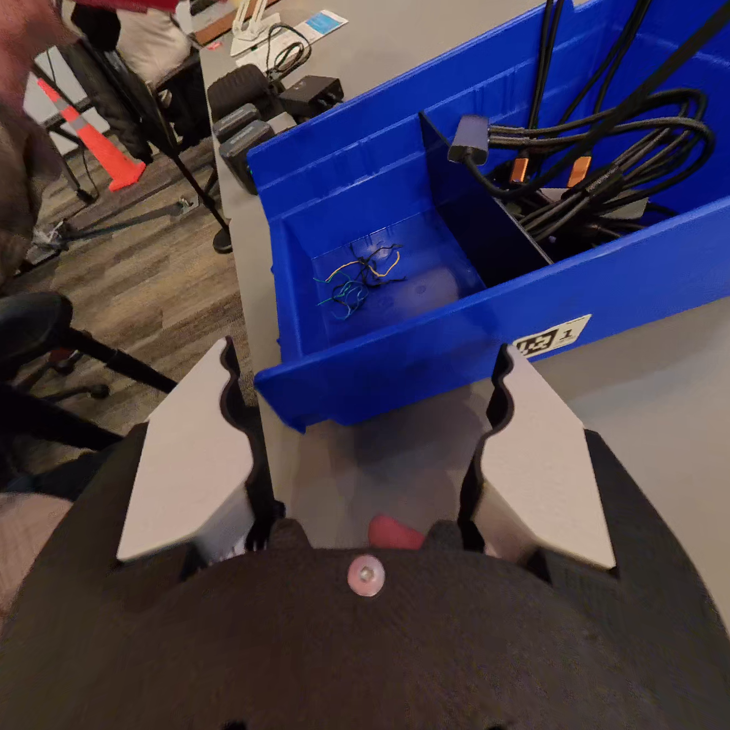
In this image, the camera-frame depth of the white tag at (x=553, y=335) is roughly 16 cm.
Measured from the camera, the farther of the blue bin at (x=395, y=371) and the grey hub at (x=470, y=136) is the grey hub.
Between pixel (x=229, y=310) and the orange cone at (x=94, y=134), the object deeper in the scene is the orange cone at (x=94, y=134).
